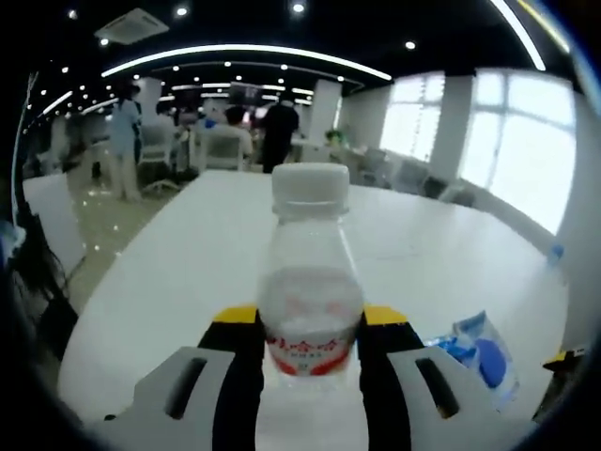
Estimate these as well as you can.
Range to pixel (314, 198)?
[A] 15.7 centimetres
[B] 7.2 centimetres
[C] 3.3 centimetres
B
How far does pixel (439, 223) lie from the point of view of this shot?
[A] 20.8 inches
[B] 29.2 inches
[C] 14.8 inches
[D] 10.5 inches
B
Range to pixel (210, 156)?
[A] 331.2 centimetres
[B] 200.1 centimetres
B
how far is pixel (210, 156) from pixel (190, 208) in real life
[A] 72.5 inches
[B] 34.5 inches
A
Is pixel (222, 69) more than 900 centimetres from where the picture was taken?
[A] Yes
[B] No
B
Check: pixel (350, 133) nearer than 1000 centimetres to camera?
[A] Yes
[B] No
A
